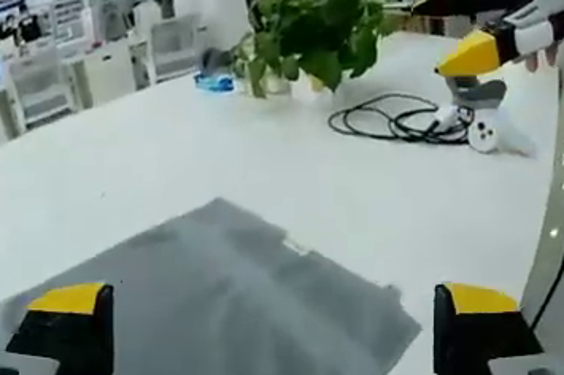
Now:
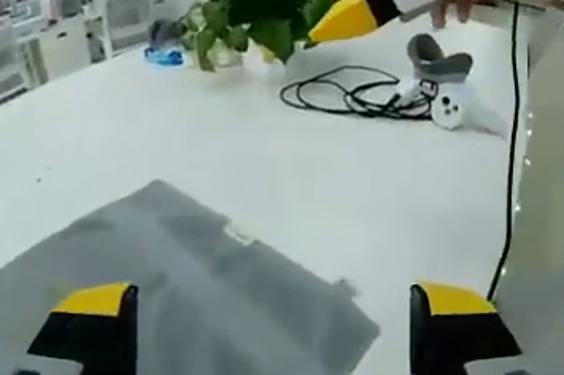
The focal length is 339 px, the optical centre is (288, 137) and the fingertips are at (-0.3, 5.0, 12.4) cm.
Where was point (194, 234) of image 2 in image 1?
[255, 245]
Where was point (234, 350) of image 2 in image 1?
[293, 346]
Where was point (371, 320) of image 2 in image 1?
[414, 319]
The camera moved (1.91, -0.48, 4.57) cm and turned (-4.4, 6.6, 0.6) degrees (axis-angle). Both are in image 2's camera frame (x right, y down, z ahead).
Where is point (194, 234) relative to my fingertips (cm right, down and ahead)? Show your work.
Match in image 1: (255, 245)
Lens distortion: too large to triangulate
Depth by eye ≈ 35.7 cm
Right of the camera ≈ -10.4 cm
Down from the camera ≈ 10.8 cm
Offset = (right, down, depth) − fingertips = (-10.4, 10.8, 35.7) − (-0.3, 5.0, 12.4) = (-10.1, 5.8, 23.3) cm
Between the fingers? no
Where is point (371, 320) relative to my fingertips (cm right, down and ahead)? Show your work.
Match in image 1: (414, 319)
Lens distortion: too large to triangulate
Depth by eye ≈ 25.8 cm
Right of the camera ≈ 7.3 cm
Down from the camera ≈ 16.0 cm
Offset = (right, down, depth) − fingertips = (7.3, 16.0, 25.8) − (-0.3, 5.0, 12.4) = (7.6, 11.0, 13.4) cm
Between the fingers? no
